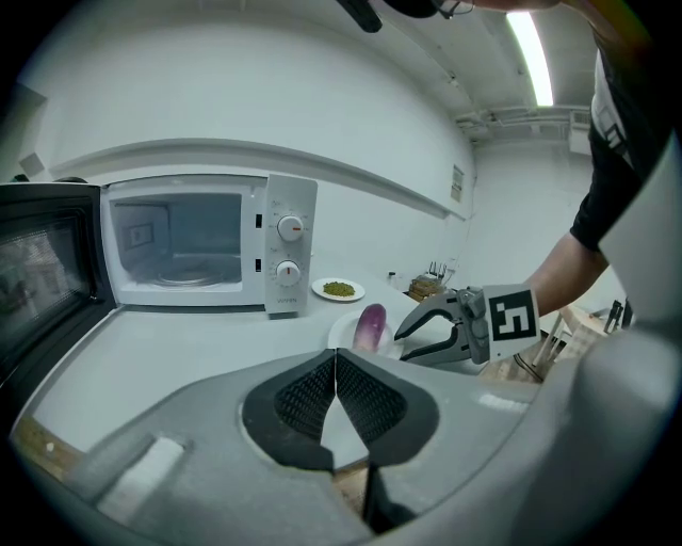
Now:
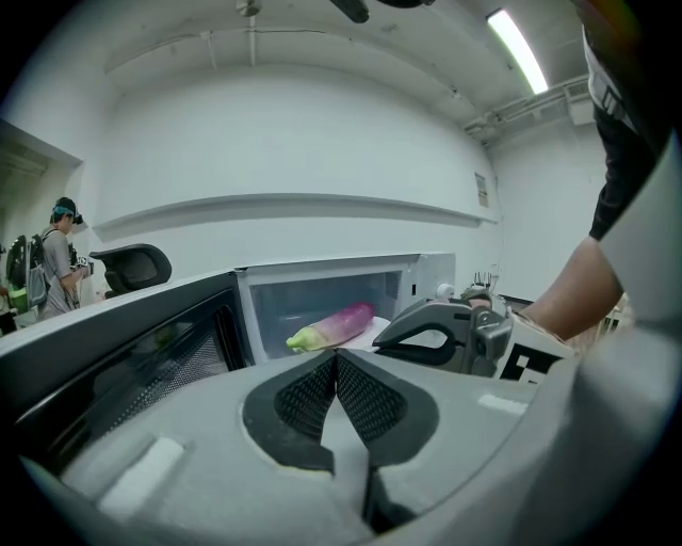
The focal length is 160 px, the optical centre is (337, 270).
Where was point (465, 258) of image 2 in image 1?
[423, 246]
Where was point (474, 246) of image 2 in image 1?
[437, 237]
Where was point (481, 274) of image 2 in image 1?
[437, 264]
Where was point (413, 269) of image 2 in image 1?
[259, 197]
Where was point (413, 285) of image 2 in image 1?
[258, 217]
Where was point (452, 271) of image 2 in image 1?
[309, 206]
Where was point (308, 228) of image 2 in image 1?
hidden
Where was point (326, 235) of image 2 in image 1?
hidden
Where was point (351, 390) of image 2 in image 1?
on the gripper
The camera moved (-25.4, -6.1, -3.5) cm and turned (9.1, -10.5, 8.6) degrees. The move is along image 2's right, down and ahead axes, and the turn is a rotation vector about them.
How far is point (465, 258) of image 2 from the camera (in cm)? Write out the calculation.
Match in image 1: (423, 246)
Lens distortion: too large to triangulate
Depth ≈ 202.5 cm
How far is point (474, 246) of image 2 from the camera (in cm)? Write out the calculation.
Match in image 1: (437, 237)
Lens distortion: too large to triangulate
Depth ≈ 208.7 cm
